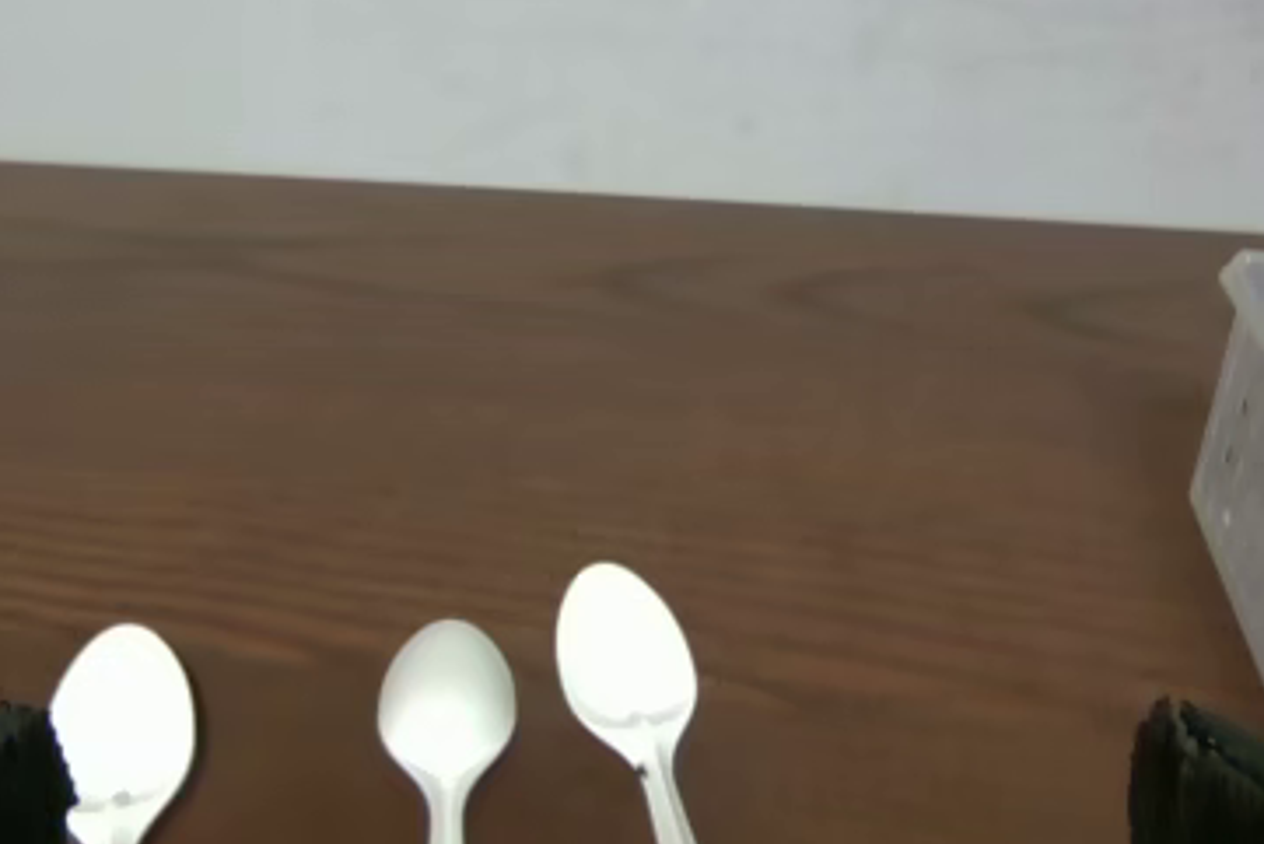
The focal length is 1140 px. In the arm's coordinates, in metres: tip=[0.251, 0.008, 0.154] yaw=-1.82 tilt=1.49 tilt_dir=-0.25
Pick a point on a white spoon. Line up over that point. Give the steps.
White spoon: pixel (621, 646)
Going straight down, the gripper lands: below the image
Offset right in the image ≈ 0.017 m
Offset up in the image ≈ 0.170 m
Image right, in the arm's axes = (cos(yaw), sin(yaw)) = (cos(-1.82), sin(-1.82)) = (-0.247, -0.969)
Image up, in the arm's axes = (-sin(yaw), cos(yaw)) = (0.969, -0.247)
Move = offset right × image right + offset up × image up = 0.017 × (-0.247, -0.969) + 0.170 × (0.969, -0.247) = (0.161, -0.058) m
New position = tip + move = (0.251, 0.008) + (0.161, -0.058) = (0.412, -0.050) m
Length of the move = √(0.161² + (-0.058)²) = 0.171 m
Lined up to begin with (within 0.02 m)? 0.171 ≥ 0.02, so no
